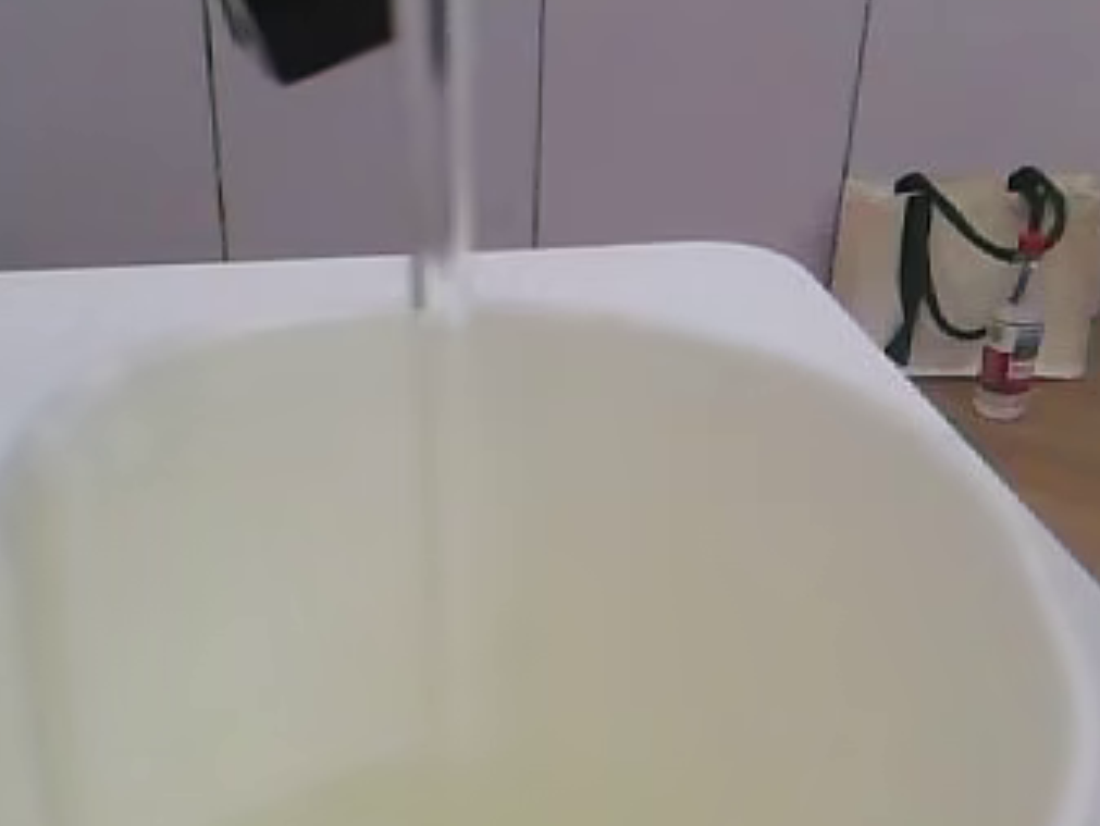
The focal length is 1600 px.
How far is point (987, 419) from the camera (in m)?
2.12
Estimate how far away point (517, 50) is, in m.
1.98
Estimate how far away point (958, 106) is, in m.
2.14
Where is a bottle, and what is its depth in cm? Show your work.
Pixel: (1013, 341)
Opposite edges: (994, 420), (1040, 233)
Apparent size = sqrt((1040 - 994)^2 + (420 - 233)^2) = 193 px
Actual size: about 26.7 cm
Depth = focal length * actual size / apparent size = 1600 * 26.7 / 193 = 221.3 cm
